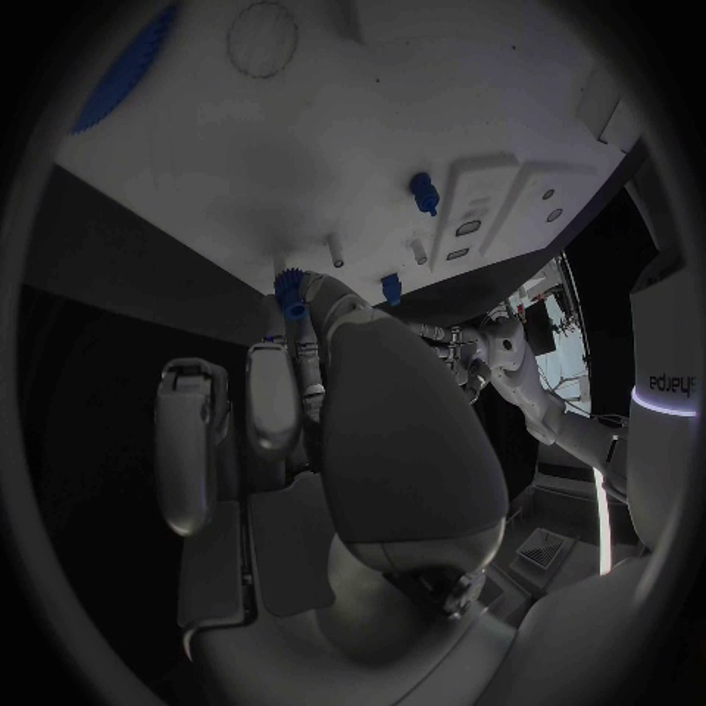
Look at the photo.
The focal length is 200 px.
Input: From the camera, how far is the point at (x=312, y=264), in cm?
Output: 14.8 centimeters
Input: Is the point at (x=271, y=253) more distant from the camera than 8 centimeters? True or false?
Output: true
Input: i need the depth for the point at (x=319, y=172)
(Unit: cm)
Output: 8.3 centimeters
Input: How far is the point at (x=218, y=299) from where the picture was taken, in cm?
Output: 14.3 centimeters
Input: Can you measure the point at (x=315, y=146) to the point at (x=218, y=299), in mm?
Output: 125 millimeters
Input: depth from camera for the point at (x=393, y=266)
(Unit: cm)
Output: 18.7 centimeters
